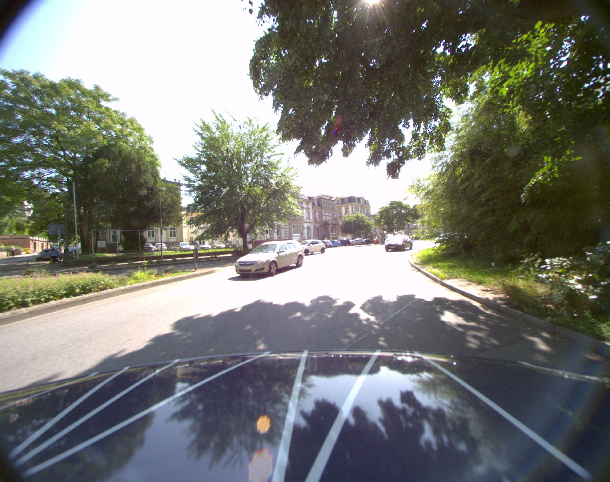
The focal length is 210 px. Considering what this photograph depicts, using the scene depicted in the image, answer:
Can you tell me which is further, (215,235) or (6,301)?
(215,235)

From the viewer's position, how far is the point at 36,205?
83.7ft

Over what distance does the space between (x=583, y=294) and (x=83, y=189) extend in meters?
32.5

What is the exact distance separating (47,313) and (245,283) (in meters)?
5.02

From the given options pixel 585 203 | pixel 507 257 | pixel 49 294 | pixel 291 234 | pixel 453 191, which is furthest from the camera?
pixel 291 234

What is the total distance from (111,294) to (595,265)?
37.3 ft

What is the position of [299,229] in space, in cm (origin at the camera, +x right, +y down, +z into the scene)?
(-152, -335, 5140)

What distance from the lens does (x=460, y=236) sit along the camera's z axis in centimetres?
1064

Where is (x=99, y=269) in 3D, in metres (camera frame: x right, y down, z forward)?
(-14.70, 1.84, 15.25)

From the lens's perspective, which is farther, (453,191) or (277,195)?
(277,195)

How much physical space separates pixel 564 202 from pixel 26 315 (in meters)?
14.7

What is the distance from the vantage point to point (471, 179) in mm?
9546

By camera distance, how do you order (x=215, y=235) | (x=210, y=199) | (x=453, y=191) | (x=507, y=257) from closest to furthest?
(x=507, y=257), (x=453, y=191), (x=210, y=199), (x=215, y=235)

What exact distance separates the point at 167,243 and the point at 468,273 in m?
48.3

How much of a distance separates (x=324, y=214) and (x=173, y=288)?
56169mm

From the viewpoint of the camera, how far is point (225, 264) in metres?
16.1

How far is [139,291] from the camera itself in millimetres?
7316

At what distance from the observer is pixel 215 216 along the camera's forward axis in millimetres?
22399

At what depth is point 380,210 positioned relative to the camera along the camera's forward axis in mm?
50671

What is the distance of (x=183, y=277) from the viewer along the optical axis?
9729 mm

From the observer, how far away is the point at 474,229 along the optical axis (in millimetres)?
9343

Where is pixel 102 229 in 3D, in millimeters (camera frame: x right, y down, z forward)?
(-34871, -2326, 36763)
